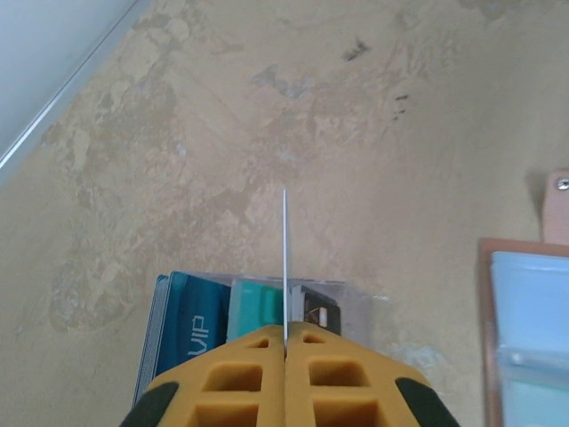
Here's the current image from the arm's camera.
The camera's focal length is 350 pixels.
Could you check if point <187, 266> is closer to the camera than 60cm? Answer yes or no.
Yes

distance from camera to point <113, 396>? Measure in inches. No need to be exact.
9in

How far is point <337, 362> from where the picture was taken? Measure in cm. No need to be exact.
7cm

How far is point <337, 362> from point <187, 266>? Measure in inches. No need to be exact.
9in

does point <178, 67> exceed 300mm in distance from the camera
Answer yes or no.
Yes

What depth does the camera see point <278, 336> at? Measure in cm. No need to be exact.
8cm

